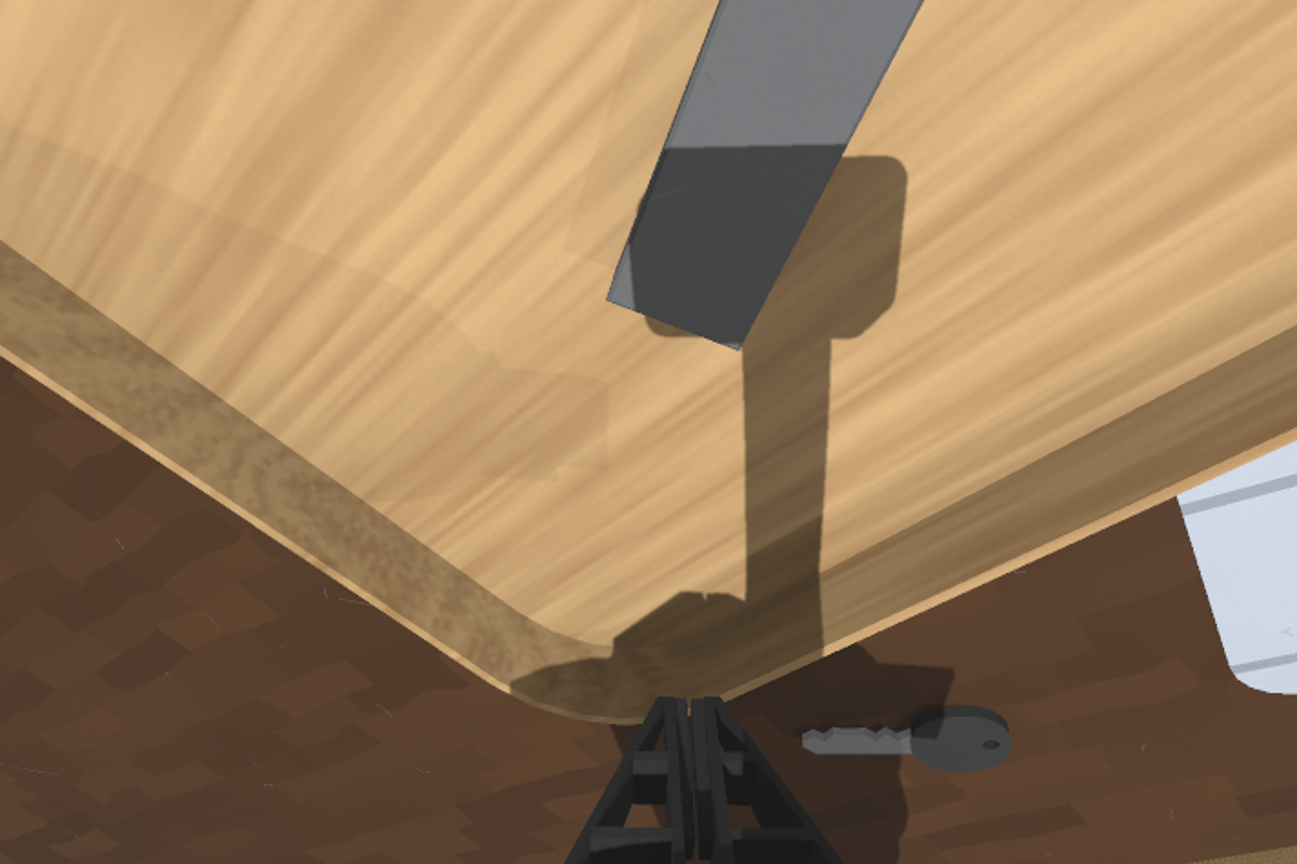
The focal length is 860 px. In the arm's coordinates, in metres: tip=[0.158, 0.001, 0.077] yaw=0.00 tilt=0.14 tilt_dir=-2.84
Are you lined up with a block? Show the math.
Block: pixel (752, 155)
Where the gripper would land: (706, 515)
Gap right in the image: about 0.003 m
Gap up in the image: about 0.082 m
Image right, in the arm's axes = (cos(yaw), sin(yaw)) = (cos(0.00), sin(0.00)) = (1.000, 0.000)
Image up, in the arm's axes = (-sin(yaw), cos(yaw)) = (0.000, 1.000)
Move = gap right * image right + gap up * image up = 0.003 * (1.000, 0.000) + 0.082 * (0.000, 1.000) = (0.003, 0.082) m
New position = tip + move = (0.158, 0.001) + (0.003, 0.082) = (0.161, 0.083) m
Distance to move = sqrt(0.003^2 + 0.082^2) = 0.082 m
Lined up (within 0.02 m)? 0.082 >= 0.02, so no
